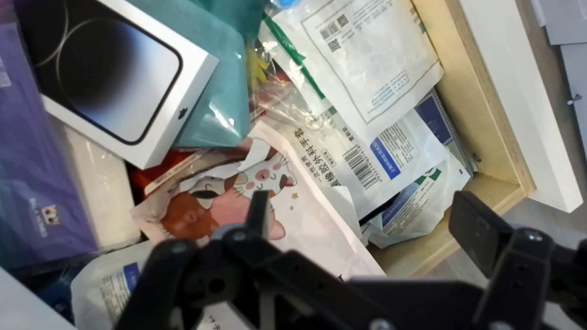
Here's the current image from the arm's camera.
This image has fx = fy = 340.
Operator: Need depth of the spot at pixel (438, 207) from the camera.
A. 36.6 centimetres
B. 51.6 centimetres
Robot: A.
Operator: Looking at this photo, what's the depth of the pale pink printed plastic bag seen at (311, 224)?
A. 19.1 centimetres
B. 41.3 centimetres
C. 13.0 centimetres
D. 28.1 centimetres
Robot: D.
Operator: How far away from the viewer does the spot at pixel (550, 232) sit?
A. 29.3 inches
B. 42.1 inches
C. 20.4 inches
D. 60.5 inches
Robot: D.
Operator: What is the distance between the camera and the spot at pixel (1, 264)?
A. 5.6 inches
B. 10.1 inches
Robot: B.
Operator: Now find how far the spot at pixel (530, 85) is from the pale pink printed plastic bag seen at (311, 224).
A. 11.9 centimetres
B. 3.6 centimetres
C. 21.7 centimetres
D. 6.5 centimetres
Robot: C.
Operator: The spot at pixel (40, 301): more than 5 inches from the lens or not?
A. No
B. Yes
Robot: B.
